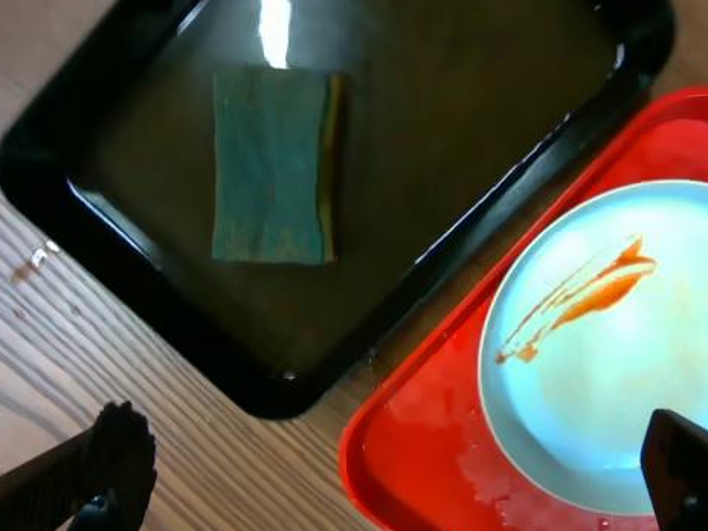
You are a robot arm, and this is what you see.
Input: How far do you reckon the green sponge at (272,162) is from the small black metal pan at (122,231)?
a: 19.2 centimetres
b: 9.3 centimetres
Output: b: 9.3 centimetres
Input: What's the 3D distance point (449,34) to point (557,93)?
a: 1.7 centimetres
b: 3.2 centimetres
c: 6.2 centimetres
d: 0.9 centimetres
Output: c: 6.2 centimetres
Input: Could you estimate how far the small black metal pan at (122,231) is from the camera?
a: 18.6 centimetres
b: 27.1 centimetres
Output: b: 27.1 centimetres
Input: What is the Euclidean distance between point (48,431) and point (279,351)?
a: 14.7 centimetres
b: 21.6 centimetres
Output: a: 14.7 centimetres
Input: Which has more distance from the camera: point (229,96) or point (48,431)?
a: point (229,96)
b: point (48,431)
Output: b: point (48,431)
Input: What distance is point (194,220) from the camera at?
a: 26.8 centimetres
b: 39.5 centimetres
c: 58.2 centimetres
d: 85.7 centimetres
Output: a: 26.8 centimetres
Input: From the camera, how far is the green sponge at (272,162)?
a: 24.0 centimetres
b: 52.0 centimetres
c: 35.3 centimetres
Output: a: 24.0 centimetres
